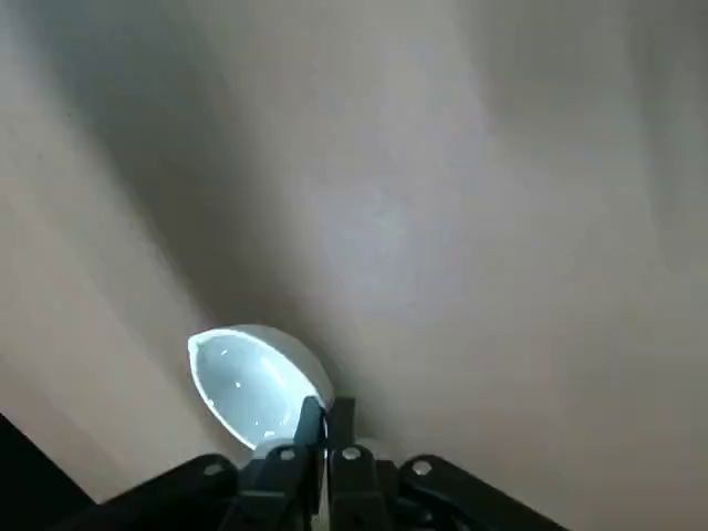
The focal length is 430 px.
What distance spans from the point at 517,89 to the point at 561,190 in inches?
2.64

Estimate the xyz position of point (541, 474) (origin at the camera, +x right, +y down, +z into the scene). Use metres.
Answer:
(0.179, 0.199, 0.409)

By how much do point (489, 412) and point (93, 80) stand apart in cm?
44.5

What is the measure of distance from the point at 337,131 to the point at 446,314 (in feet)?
0.543

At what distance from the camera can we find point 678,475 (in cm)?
34.7

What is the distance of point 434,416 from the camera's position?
421 mm

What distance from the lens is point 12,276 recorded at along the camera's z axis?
0.595 metres

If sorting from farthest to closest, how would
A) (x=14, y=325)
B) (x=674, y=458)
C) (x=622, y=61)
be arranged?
(x=14, y=325)
(x=674, y=458)
(x=622, y=61)

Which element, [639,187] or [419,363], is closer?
[639,187]

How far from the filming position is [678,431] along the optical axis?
32.4cm

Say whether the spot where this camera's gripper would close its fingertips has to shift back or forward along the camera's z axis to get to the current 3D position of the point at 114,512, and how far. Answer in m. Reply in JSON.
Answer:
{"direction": "back", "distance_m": 0.069}

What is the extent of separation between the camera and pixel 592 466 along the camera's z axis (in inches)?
14.87

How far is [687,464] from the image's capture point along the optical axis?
0.337m

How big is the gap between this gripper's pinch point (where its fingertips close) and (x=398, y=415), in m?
0.307

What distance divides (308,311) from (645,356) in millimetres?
271

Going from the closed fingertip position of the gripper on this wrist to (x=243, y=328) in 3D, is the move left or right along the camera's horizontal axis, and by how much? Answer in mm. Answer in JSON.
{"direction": "left", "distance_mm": 34}

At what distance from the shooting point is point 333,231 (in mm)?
343

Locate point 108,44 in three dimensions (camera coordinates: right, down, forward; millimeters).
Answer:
(-190, -171, 327)

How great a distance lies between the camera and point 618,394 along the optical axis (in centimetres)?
32.6

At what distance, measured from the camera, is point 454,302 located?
0.336m

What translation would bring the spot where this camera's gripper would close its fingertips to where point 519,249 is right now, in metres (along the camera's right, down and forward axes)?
(0.120, -0.067, 0.136)

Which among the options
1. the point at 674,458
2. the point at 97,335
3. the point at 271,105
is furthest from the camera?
the point at 97,335

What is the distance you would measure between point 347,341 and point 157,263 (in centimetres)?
22.1

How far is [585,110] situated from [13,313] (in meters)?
0.804

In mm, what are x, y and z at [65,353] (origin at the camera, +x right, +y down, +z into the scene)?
(-459, 137, 673)

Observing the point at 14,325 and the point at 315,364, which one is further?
the point at 14,325

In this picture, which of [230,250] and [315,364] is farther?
[230,250]
